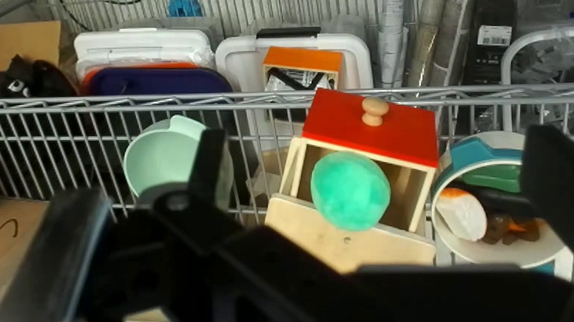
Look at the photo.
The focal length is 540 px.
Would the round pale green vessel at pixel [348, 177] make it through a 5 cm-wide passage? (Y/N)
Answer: N
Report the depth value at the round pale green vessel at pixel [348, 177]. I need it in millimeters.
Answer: 429 mm
